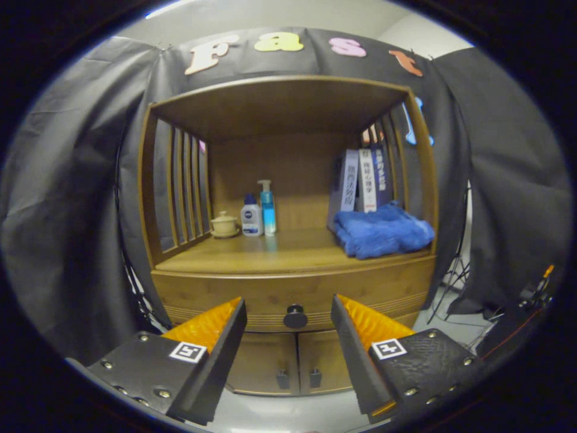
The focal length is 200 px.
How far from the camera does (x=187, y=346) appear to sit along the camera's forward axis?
61 mm

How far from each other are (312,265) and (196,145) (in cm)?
50.4

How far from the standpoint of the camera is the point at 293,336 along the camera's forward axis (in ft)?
1.005

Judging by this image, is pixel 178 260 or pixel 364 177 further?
pixel 364 177

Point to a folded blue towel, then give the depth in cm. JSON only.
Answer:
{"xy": [381, 231], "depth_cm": 30.6}

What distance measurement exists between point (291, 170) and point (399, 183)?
0.347 meters

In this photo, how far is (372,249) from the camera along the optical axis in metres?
0.299

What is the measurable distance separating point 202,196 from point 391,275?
0.569 m

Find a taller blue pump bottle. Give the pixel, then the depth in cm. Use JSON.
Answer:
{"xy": [267, 207], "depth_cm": 57.2}

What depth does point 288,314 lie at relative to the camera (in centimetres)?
26.0

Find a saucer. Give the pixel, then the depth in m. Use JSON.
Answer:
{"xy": [223, 236], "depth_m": 0.551}

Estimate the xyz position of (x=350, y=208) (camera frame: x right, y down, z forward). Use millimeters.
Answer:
(158, -23, 483)

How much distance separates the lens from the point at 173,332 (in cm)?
7.7

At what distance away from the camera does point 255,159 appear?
62.7cm

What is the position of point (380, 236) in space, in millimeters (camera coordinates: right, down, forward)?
(153, 37, 302)

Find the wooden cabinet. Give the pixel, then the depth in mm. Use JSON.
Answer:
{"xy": [285, 120], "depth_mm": 497}

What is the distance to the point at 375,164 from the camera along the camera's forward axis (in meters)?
0.462

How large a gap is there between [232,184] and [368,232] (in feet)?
1.581

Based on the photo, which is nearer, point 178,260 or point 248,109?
point 178,260

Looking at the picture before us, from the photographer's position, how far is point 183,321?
29.6 cm

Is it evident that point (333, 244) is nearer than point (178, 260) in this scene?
No
